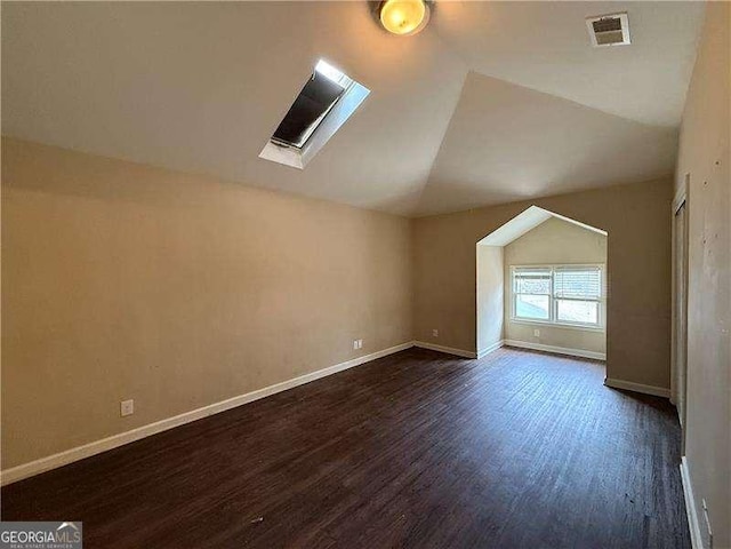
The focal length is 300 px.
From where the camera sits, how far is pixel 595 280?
15.8 feet

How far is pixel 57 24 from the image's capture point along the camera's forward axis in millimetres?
1617

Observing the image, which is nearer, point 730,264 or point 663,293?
point 730,264

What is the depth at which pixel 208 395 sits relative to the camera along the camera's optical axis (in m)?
3.09

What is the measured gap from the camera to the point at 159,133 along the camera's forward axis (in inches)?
96.2

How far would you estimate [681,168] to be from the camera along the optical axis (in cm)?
252

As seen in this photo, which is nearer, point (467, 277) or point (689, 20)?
point (689, 20)

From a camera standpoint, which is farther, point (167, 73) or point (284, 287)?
point (284, 287)

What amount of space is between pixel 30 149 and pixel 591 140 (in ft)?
15.7

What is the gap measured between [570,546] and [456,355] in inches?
140

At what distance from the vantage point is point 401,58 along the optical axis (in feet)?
7.44

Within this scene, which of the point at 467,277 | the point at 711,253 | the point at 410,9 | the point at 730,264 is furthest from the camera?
the point at 467,277

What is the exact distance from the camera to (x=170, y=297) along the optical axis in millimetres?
2854

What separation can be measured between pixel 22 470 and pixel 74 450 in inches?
10.7

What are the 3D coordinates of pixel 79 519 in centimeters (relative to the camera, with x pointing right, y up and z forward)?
(-171, -147, 179)

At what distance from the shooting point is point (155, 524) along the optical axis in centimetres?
175

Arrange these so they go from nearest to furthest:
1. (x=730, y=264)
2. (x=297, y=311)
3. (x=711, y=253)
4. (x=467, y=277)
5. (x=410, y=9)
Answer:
(x=730, y=264) < (x=711, y=253) < (x=410, y=9) < (x=297, y=311) < (x=467, y=277)

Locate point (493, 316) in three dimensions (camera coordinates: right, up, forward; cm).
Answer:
(232, -75, 539)

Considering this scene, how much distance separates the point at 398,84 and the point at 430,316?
154 inches

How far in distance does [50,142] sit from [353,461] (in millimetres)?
3330

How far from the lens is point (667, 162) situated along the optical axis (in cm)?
312

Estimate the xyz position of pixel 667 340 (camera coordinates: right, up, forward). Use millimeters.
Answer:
(3401, -739, 3365)

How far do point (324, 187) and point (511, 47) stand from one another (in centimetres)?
241
